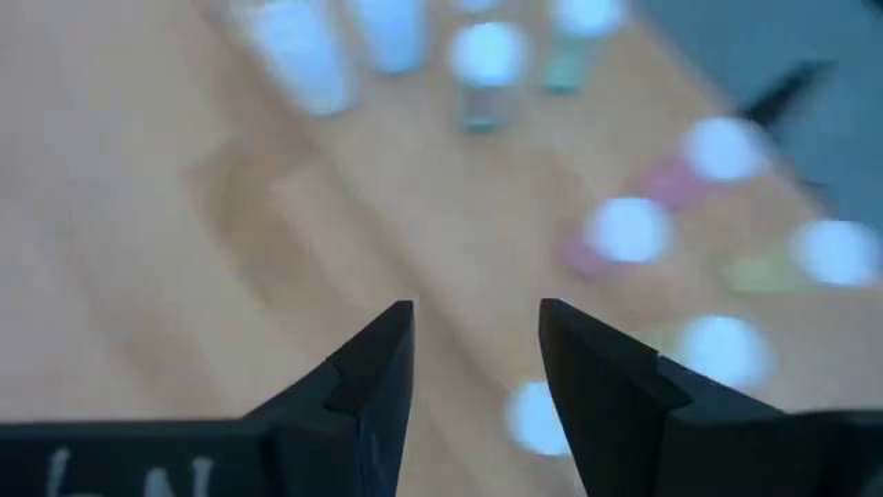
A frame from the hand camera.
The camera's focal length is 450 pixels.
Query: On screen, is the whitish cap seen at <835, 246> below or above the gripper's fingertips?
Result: Above.
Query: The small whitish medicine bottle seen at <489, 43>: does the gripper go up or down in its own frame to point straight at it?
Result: up
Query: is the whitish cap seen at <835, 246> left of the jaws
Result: No.
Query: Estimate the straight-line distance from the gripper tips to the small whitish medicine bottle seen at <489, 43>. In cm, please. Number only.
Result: 13.6
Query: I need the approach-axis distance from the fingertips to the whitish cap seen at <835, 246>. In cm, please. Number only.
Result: 6.6
